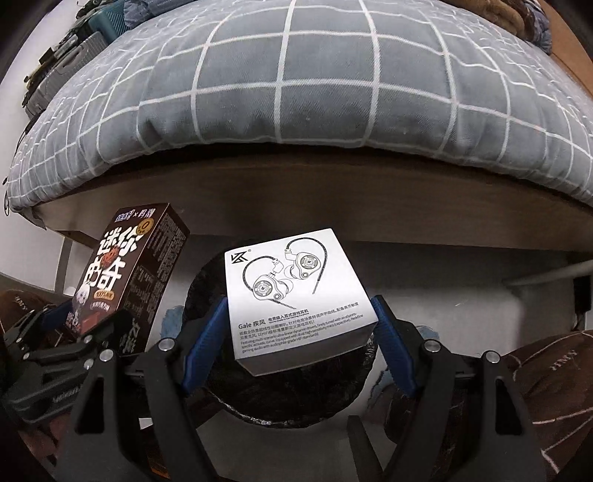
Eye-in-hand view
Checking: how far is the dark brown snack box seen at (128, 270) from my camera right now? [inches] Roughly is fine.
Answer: 6 in.
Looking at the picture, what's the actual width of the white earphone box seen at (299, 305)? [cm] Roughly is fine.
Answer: 7 cm.
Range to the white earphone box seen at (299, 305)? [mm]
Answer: 108 mm.
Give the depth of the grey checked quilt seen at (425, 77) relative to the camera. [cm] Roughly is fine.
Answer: 9 cm.
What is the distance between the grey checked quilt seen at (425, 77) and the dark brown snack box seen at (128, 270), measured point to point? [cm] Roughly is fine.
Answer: 24 cm.
